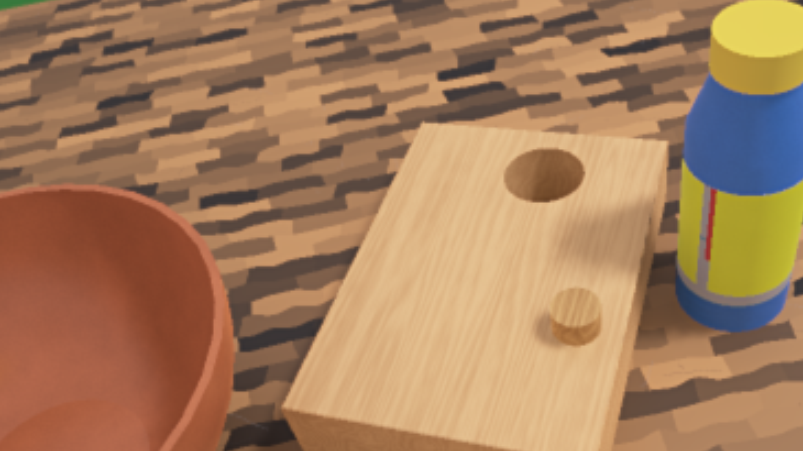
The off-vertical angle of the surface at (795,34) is 90 deg.
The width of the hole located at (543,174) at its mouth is 3.3 centimeters.
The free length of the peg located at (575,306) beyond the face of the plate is 1.0 centimeters.
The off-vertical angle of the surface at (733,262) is 0 deg.
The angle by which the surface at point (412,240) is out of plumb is 90 deg.
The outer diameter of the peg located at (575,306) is 1.7 centimeters.
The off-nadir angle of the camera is 47 deg.
